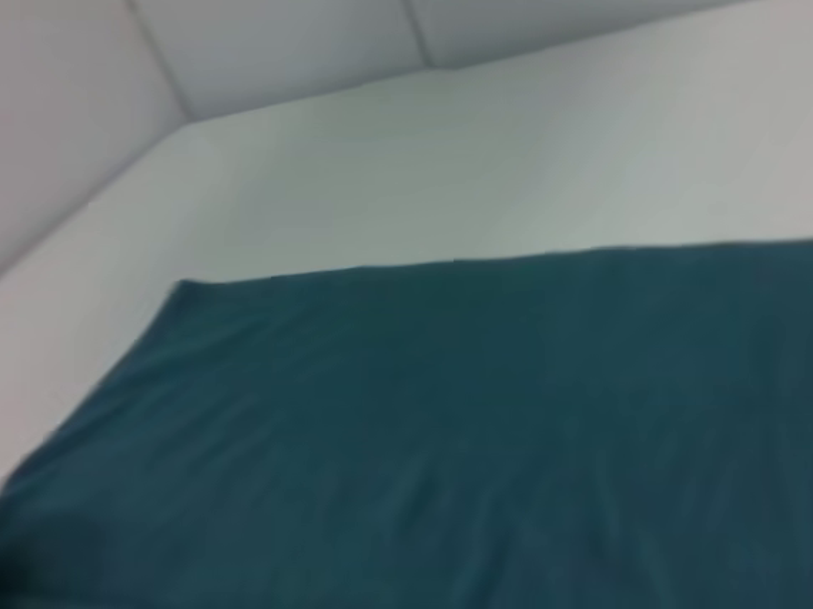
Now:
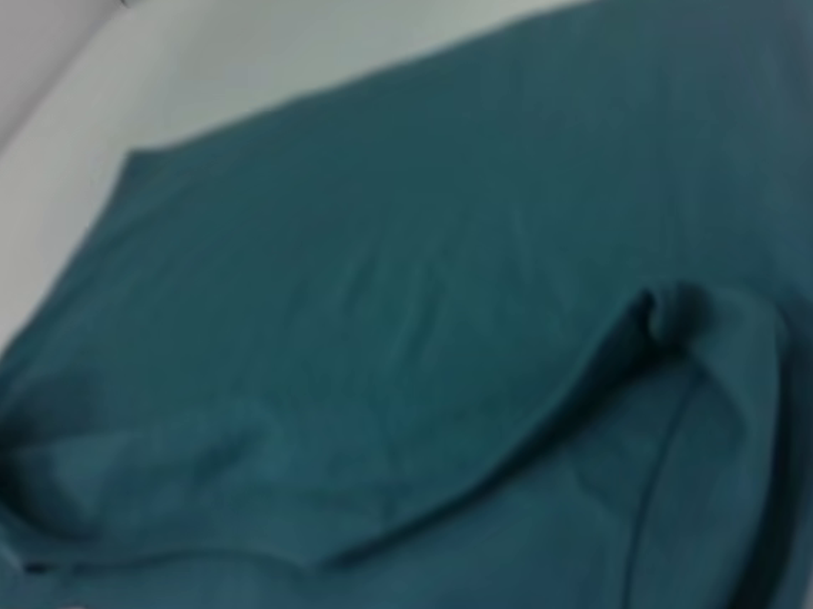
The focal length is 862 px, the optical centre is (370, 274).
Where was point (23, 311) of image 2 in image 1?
[41, 429]
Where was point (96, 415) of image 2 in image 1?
[106, 578]
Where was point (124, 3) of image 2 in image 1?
[192, 120]
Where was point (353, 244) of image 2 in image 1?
[413, 447]
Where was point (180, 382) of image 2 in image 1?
[205, 563]
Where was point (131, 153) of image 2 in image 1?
[183, 282]
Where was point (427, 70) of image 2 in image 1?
[505, 271]
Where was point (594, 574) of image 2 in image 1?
out of view
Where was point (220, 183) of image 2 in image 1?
[273, 338]
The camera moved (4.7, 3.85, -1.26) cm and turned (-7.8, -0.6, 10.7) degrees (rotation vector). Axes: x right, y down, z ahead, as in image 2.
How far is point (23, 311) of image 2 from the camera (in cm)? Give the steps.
Same point in image 1: (41, 429)
Lens distortion: small
Corrected for the turn = (41, 429) rotated by (7.8, 0.6, -10.7) degrees = (80, 366)
Disparity in x = 80 - 23 = 57 px
Pixels from centre = 80 - 370 = -290 px
Depth = (focal length * move right - pixels from centre * move ahead) / disparity = (862 * 4.7 - (-290) * (-1.26)) / 57 = (4051.4 - 365.4) / 57 = 3686 / 57 = 64.7 cm
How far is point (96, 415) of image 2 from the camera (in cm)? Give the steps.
Same point in image 1: (106, 578)
Lens distortion: small
Corrected for the turn = (106, 578) rotated by (7.8, 0.6, -10.7) degrees = (174, 492)
Disparity in x = 174 - 96 = 78 px
Pixels from centre = 174 - 370 = -196 px
Depth = (focal length * move right - pixels from centre * move ahead) / disparity = (862 * 4.7 - (-196) * (-1.26)) / 78 = (4051.4 - 246.96) / 78 = 3804.44 / 78 = 48.8 cm
